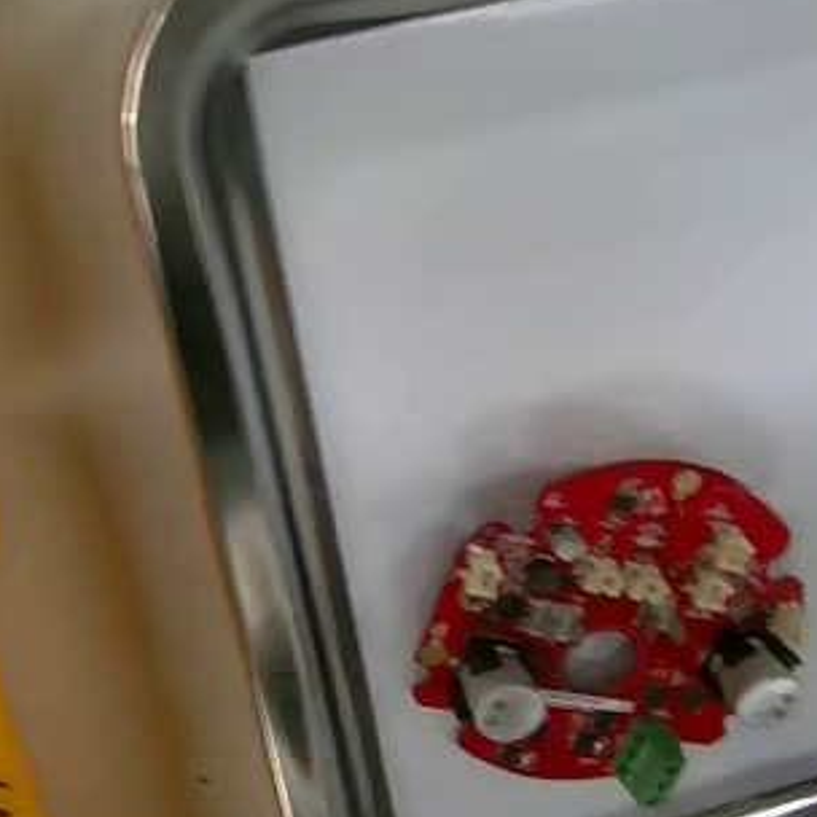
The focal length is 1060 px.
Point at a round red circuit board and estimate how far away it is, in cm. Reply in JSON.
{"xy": [662, 565], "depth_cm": 23.9}
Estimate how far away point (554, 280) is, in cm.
23.2
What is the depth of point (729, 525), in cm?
23.8
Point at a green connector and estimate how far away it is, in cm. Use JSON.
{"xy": [649, 764], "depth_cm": 25.5}
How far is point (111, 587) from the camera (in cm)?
24.0
